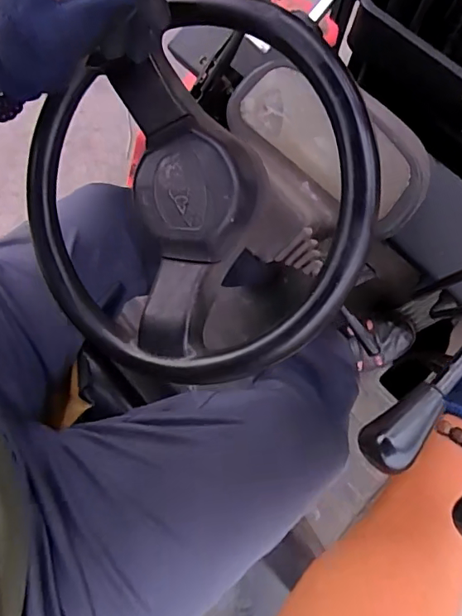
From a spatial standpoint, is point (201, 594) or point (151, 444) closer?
point (201, 594)

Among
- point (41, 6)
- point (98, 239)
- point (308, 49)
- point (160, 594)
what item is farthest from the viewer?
point (98, 239)

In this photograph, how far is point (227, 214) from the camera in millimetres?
362

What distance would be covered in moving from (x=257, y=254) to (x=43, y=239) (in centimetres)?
21.0

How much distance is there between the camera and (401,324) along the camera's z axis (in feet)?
3.00

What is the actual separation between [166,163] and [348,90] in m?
0.15

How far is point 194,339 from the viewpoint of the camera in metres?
0.38

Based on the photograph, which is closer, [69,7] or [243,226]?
[69,7]

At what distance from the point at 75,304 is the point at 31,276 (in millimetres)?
182

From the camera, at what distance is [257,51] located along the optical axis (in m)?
0.71

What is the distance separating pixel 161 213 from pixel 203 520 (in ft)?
0.95

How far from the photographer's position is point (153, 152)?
1.228ft

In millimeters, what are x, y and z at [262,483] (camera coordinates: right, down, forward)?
(30, 162, 494)

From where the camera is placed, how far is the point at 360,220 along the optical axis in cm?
31.1

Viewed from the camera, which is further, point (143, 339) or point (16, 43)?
point (143, 339)

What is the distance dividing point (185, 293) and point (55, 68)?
0.18 m

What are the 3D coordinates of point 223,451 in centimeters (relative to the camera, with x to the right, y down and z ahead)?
(-0.8, 13.9, 51.4)

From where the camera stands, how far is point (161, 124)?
374 mm

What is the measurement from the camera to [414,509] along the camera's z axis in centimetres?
39.2

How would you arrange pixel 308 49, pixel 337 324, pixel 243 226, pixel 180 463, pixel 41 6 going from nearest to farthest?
1. pixel 41 6
2. pixel 308 49
3. pixel 243 226
4. pixel 180 463
5. pixel 337 324

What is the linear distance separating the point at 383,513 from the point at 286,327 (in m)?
0.17

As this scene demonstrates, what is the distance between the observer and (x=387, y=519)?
0.39 meters

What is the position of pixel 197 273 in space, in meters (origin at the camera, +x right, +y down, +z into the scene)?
(-0.026, -0.028, 0.383)
